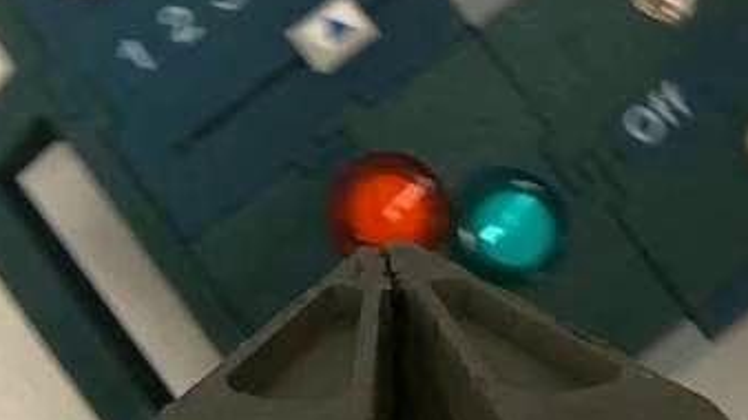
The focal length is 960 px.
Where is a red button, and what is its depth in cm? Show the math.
Pixel: (388, 204)
Edges: (332, 204), (447, 198)
Size in pixels = √((447 − 332)² + (204 − 198)²) = 115 px
Real size ≈ 3.1 cm
Distance from the camera = focal length × real size / size in pixels = 960 × 3.1 / 115 = 25.9 cm
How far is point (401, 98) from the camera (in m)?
0.27
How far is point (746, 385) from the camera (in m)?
0.35
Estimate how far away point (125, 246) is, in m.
0.30
